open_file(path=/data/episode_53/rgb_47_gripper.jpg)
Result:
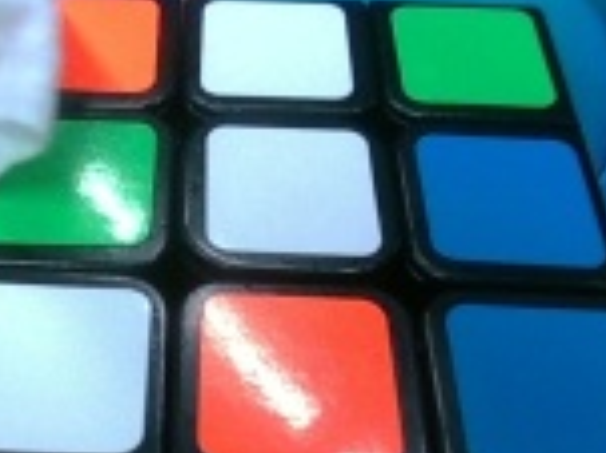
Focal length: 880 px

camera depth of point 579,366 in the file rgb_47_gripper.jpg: 6.3 cm
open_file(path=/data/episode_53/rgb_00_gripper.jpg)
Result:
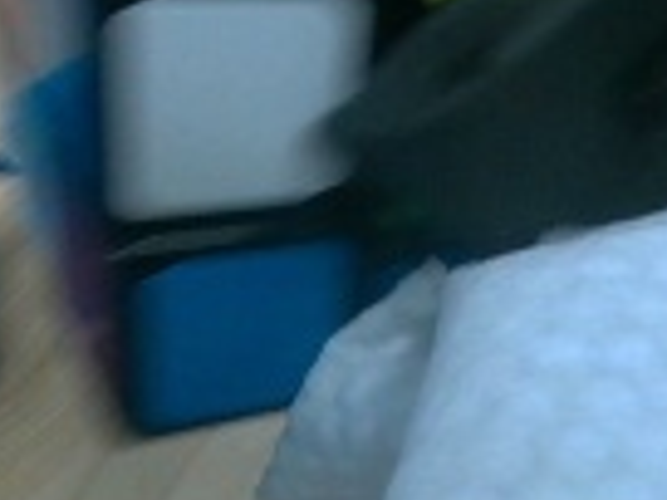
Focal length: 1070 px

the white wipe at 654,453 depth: 7.0 cm
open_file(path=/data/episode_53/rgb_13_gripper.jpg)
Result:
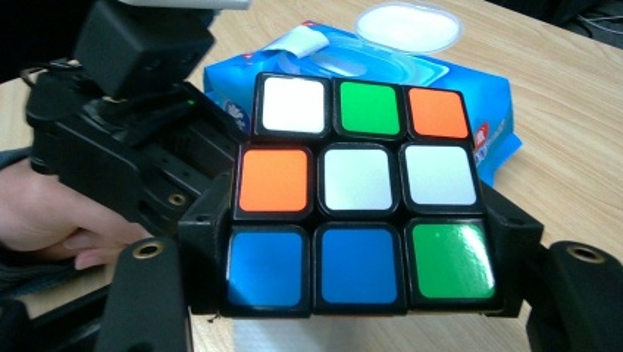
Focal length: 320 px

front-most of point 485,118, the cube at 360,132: the cube at 360,132
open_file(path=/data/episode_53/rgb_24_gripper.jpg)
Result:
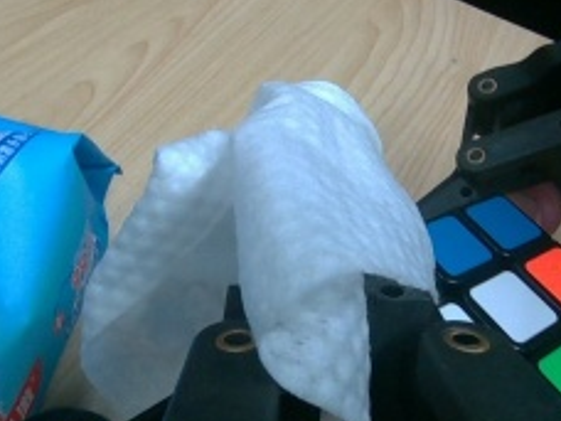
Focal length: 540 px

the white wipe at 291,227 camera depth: 8.1 cm
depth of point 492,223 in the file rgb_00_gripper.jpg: 7.6 cm
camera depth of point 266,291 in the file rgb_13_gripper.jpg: 5.8 cm
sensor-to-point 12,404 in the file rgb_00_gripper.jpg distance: 17.0 cm
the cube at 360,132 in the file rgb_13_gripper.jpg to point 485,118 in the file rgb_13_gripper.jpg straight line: 15.4 cm
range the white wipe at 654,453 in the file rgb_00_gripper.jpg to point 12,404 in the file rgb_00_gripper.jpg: 12.1 cm
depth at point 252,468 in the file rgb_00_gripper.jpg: 15.8 cm
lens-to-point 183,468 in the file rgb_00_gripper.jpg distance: 16.0 cm
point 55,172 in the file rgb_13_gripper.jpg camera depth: 12.8 cm
